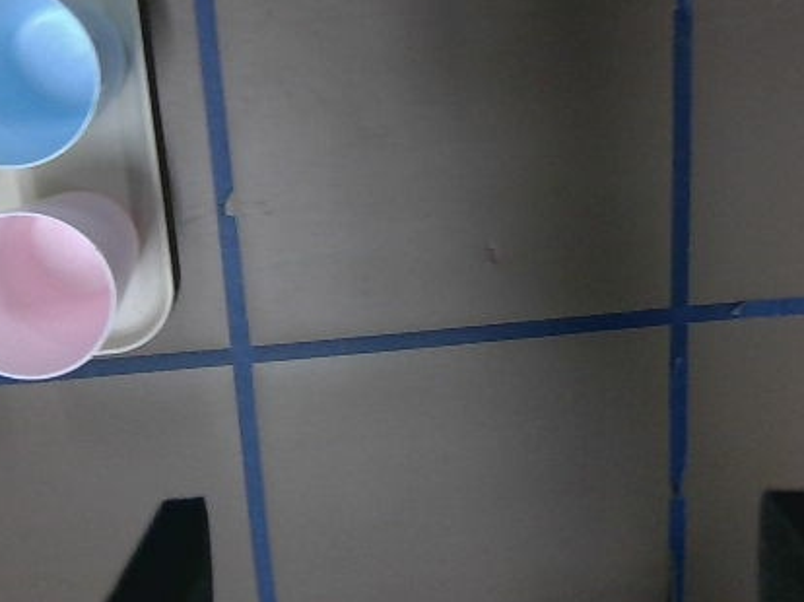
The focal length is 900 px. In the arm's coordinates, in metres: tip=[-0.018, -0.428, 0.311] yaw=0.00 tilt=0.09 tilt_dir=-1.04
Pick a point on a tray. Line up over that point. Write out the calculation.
Tray: at (154, 167)
Spot straight below the gripper: (410, 187)
Offset right in the picture: about -0.130 m
Offset up in the picture: about 0.016 m
Picture right, in the arm's axes = (cos(yaw), sin(yaw)) = (cos(0.00), sin(0.00)) = (1.000, 0.000)
Picture up, in the arm's axes = (-sin(yaw), cos(yaw)) = (0.000, 1.000)
Move = offset right * picture right + offset up * picture up = -0.130 * (1.000, 0.000) + 0.016 * (0.000, 1.000) = (-0.130, 0.016) m
Goal = tip + move = (-0.018, -0.428) + (-0.130, 0.016) = (-0.148, -0.412) m
Length of the move = sqrt((-0.130)^2 + 0.016^2) = 0.131 m
Lined up already (within 0.02 m)? 0.131 >= 0.02, so no
